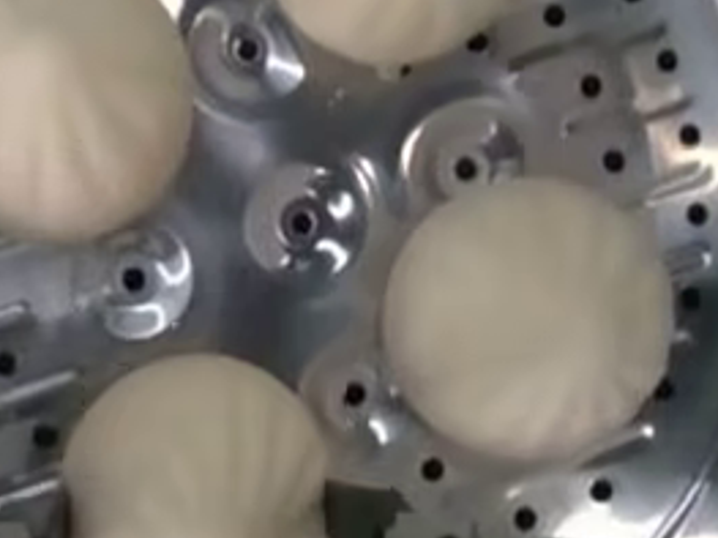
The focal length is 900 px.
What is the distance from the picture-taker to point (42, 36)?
0.197 m

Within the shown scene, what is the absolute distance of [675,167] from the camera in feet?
0.901

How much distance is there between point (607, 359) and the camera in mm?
233

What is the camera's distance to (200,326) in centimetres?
25.2

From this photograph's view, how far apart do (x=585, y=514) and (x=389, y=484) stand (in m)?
0.056

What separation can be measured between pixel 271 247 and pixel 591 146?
9.4cm

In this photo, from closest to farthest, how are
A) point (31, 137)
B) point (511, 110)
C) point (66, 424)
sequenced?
point (31, 137) < point (66, 424) < point (511, 110)

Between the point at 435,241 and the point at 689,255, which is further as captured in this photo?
the point at 689,255

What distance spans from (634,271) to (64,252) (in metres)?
0.150

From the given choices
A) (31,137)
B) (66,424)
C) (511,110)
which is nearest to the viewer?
(31,137)

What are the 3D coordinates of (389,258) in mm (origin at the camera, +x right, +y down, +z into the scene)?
(7, -3, 262)

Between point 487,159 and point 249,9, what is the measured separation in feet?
0.261

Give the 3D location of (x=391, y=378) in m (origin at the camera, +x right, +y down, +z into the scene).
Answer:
(0.008, 0.031, 0.257)

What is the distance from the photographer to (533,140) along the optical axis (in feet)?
0.880

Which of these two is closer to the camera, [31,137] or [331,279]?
[31,137]

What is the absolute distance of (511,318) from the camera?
23.8 centimetres

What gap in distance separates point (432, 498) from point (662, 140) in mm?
120

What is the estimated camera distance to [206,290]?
253 mm

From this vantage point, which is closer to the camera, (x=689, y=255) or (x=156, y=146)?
(x=156, y=146)

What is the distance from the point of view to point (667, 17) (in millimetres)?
275

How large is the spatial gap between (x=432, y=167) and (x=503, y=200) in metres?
0.025

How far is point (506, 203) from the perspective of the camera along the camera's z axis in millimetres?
247

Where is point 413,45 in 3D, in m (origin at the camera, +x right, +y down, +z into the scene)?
(0.012, -0.056, 0.236)
